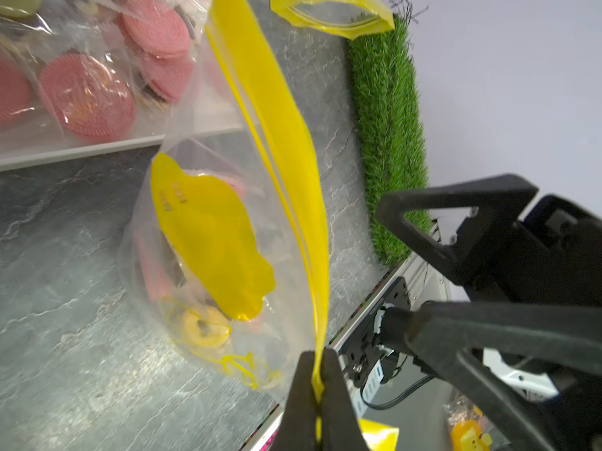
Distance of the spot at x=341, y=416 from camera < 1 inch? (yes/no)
No
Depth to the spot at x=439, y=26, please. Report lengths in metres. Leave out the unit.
0.466
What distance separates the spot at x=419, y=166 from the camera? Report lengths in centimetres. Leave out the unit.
43.2
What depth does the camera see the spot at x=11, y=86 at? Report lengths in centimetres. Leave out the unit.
14.2
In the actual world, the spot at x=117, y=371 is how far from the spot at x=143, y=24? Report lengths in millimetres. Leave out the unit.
230
